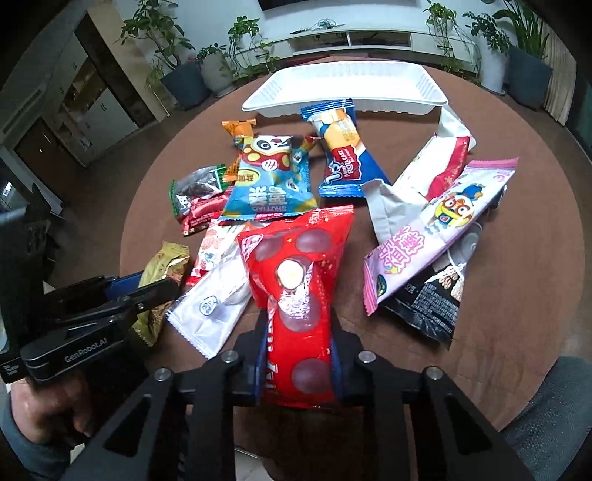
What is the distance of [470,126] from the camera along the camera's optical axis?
0.572 feet

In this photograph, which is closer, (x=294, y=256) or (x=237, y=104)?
(x=294, y=256)

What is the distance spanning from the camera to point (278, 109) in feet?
0.789

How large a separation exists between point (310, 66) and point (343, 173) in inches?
11.39

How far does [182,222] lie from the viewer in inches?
8.10

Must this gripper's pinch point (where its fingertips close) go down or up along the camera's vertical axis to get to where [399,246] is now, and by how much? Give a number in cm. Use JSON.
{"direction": "up", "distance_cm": 4.1}

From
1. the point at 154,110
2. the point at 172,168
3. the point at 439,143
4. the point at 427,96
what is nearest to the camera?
the point at 439,143

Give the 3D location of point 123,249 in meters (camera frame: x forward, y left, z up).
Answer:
(0.223, 0.217, 0.009)

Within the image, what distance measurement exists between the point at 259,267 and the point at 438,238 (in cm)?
8.9

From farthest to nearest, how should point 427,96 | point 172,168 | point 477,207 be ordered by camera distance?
point 172,168, point 427,96, point 477,207

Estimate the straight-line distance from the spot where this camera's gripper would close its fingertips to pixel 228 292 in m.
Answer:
0.053

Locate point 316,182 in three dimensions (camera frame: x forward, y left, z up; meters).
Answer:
(0.185, -0.017, 0.063)

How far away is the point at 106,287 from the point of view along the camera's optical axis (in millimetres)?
153

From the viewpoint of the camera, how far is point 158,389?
51 mm

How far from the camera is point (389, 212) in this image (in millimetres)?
127

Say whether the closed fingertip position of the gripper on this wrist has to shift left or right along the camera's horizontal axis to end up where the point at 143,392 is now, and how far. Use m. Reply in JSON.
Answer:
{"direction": "left", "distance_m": 0.049}

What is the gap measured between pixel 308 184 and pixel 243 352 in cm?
14.6

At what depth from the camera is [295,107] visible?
233mm

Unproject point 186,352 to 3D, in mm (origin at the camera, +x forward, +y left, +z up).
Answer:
(139, 80, -69)

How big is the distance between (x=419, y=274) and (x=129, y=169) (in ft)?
7.979

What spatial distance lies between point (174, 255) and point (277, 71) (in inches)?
14.46

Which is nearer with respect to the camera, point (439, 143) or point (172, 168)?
point (439, 143)

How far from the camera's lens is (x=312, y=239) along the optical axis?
0.110m

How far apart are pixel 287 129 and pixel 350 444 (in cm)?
29.4

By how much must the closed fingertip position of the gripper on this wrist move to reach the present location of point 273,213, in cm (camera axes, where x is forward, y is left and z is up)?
(4.7, 2.0, 7.0)

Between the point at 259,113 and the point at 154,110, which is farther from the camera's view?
the point at 154,110

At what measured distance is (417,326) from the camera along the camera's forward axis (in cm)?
10.4
